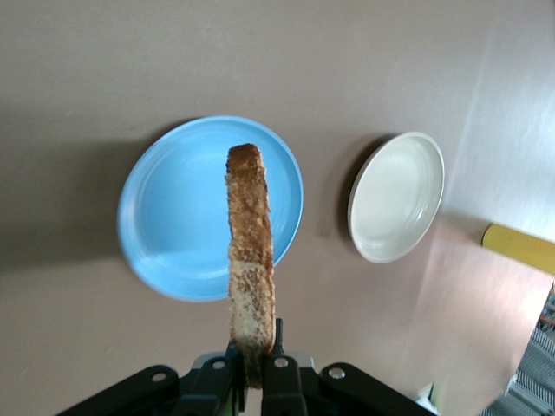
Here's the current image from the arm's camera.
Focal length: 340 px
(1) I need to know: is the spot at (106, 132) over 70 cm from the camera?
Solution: no
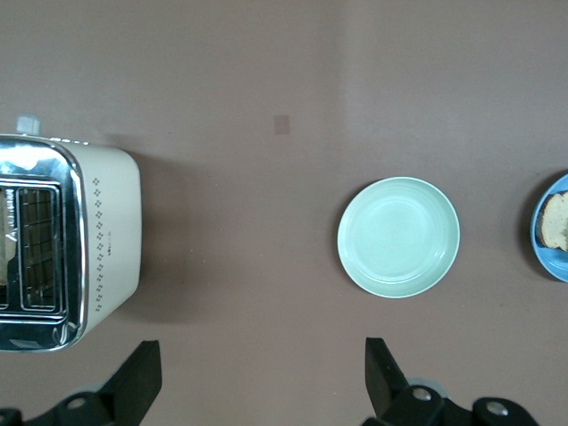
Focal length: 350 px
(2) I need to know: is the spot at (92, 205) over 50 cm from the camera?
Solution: no
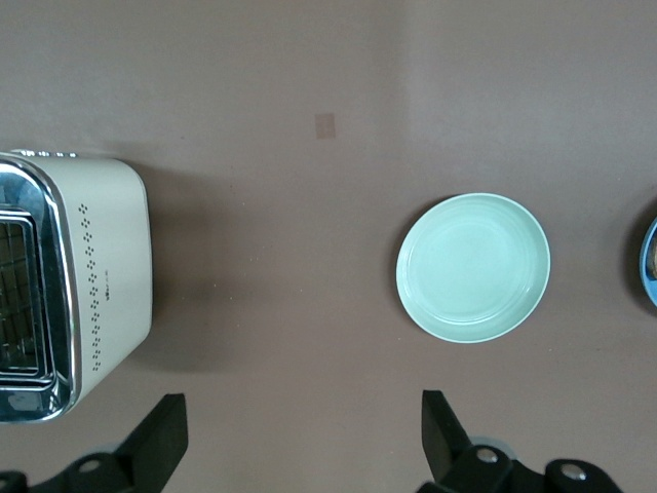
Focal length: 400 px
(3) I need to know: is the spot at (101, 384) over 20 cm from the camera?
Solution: yes
